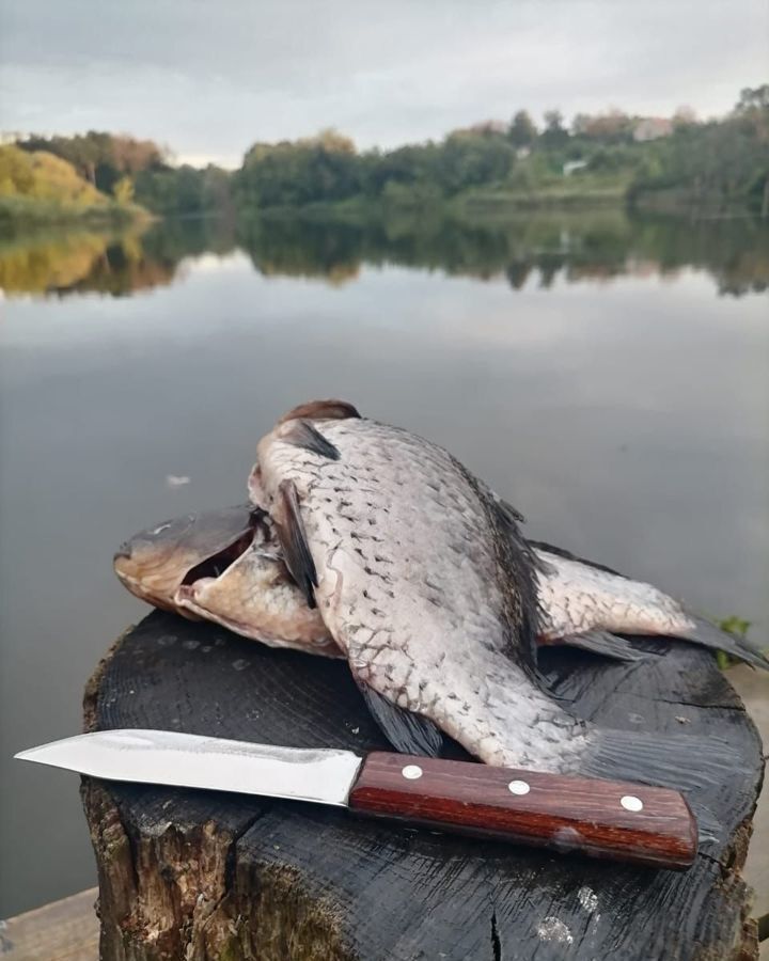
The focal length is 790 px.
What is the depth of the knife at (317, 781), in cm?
29.6
